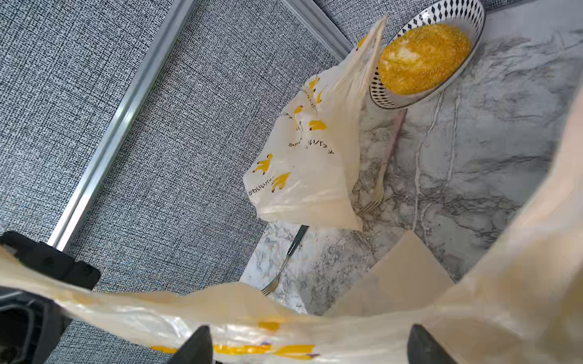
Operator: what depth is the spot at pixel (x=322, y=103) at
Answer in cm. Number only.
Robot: 51.0
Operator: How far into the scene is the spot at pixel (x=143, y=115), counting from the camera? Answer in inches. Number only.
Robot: 24.9
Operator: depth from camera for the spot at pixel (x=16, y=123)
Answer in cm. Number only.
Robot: 54.5
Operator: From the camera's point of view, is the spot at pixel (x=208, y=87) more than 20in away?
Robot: yes
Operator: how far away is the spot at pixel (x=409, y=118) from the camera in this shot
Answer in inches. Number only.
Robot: 18.5
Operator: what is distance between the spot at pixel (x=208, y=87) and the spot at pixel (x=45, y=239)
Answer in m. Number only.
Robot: 0.462
